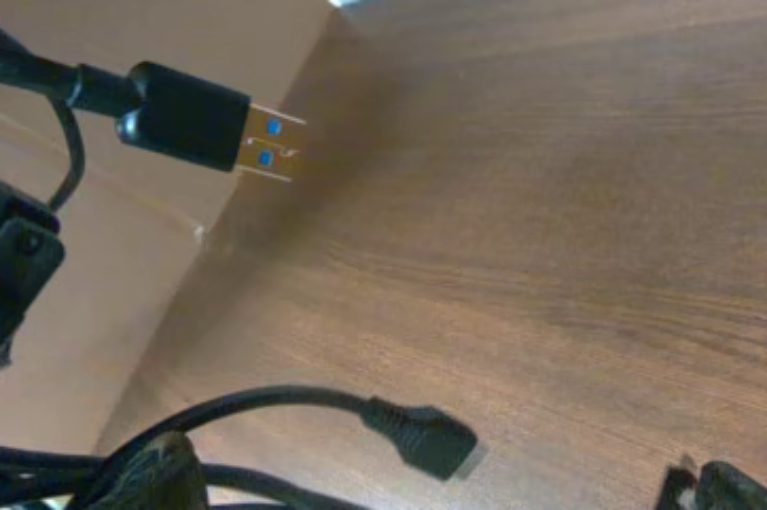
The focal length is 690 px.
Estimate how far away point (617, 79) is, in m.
0.60
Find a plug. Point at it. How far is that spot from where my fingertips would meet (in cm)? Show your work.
Where the fingertips would meet: pixel (452, 492), depth ≈ 9.5 cm
Plug: pixel (433, 439), depth ≈ 54.2 cm
Ahead = object depth - fingertip depth = 54.2 - 9.5 = 44.7 cm
Right of the fingertips ≈ -1.6 cm
Down from the fingertips ≈ 12.2 cm
Total distance = √(ahead² + right² + down²) = √(44.7² + (-1.6)² + 12.2²) = 46.4 cm
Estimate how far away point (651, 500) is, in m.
0.41
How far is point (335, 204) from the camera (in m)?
0.81
